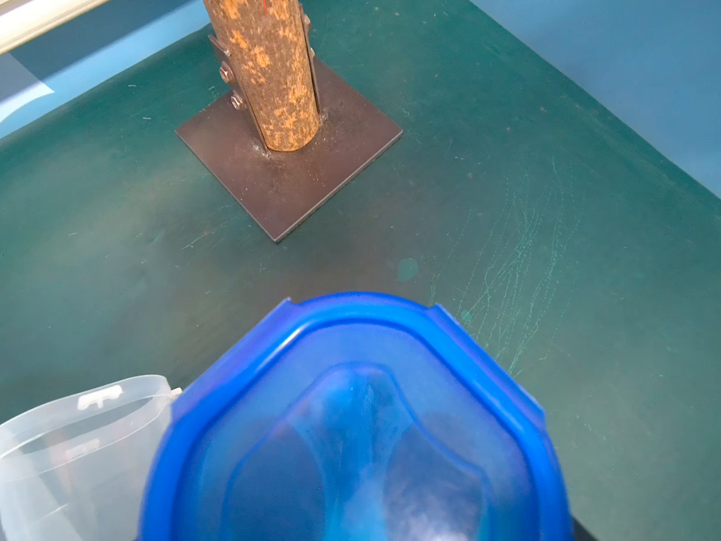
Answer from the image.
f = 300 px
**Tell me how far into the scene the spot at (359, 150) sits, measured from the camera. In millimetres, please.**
256 millimetres

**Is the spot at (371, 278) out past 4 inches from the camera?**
yes

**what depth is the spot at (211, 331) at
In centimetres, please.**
21.0 centimetres

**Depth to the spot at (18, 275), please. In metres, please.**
0.226 metres

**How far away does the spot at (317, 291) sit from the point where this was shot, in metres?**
0.219 metres

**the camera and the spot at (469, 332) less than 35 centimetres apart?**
yes

